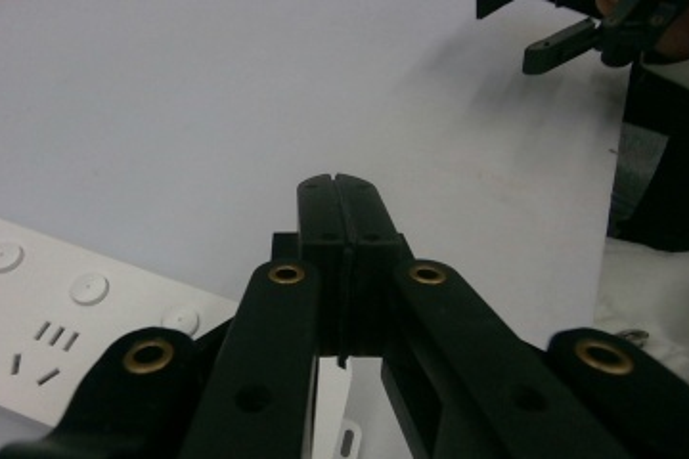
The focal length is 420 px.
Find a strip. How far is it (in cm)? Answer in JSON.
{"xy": [4, 306], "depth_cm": 16.7}
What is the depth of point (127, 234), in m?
0.229
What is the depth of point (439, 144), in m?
0.301
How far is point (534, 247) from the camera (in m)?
0.254
